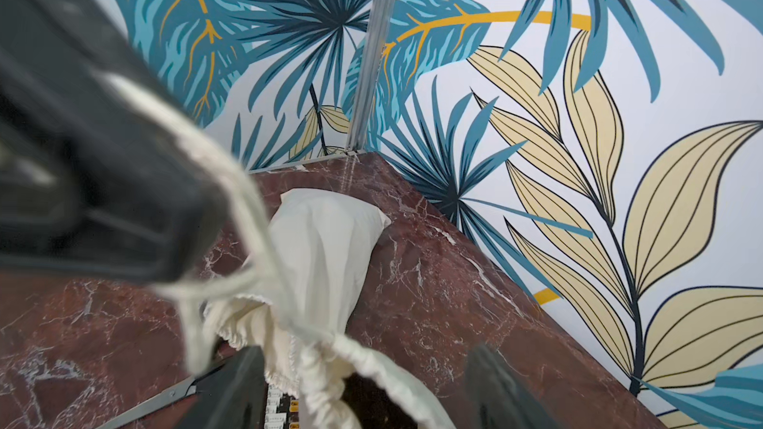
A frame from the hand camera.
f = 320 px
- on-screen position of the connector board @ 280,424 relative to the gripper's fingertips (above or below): below
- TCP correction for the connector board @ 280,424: 0.083 m left, 0.254 m down
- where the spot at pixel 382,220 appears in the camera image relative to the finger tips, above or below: above
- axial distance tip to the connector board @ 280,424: 0.119 m
